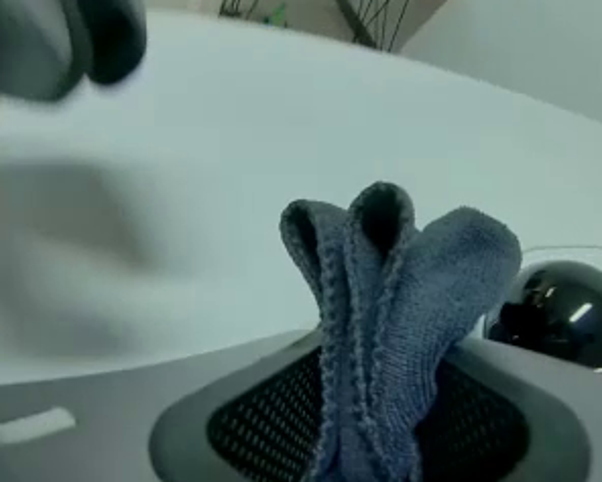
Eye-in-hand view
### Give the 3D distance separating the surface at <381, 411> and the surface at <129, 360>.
12.1 cm

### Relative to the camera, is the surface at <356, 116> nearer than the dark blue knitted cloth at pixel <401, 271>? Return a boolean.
false

